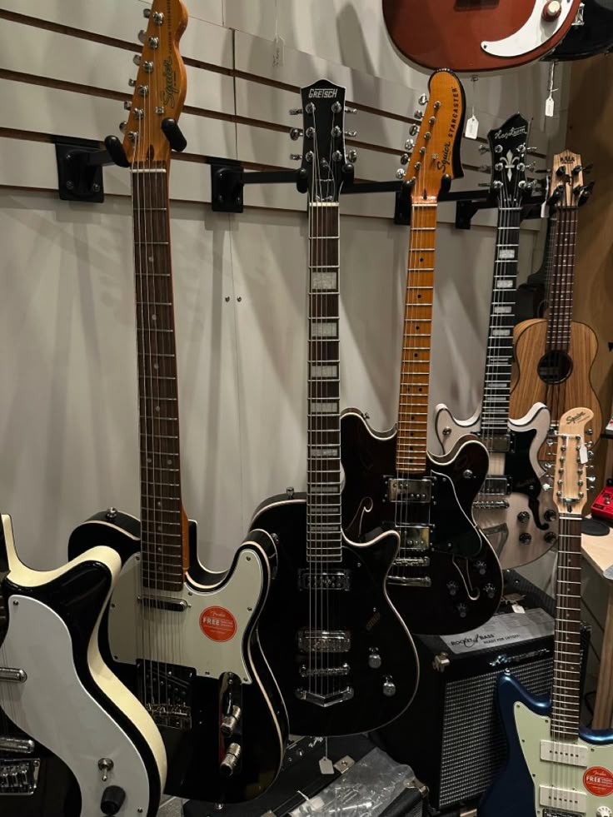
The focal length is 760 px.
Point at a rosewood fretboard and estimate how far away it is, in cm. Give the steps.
Location: (158, 383)
Endpoints: (148, 166), (165, 590)
Size in pixels = sqrt((165 - 148)^2 + (590 - 166)^2) = 424 px
True size: about 57.5 cm
Depth = focal length * true size / size in pixels = 760 * 57.5 / 424 = 103.1 cm
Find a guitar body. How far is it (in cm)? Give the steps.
Location: (199, 660)
Endpoints: (127, 515), (251, 798)
Size in pixels = sqrt((251 - 127)^2 + (798 - 515)^2) = 309 px
True size: about 42.8 cm
Depth = focal length * true size / size in pixels = 760 * 42.8 / 309 = 105.3 cm
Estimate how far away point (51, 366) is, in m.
1.110
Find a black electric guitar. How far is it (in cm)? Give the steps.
Location: (317, 560)
Endpoints: (317, 85), (337, 729)
Size in pixels = sqrt((337 - 317)^2 + (729 - 85)^2) = 644 px
True size: about 96.8 cm
Depth = focal length * true size / size in pixels = 760 * 96.8 / 644 = 114.2 cm
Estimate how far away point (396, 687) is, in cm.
115.4
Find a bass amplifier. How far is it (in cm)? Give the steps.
Location: (469, 695)
Endpoints: (421, 779), (539, 590)
Size in pixels = sqrt((539 - 421)^2 + (779 - 590)^2) = 223 px
True size: about 37.8 cm
Depth = focal length * true size / size in pixels = 760 * 37.8 / 223 = 128.8 cm
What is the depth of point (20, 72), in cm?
101.3
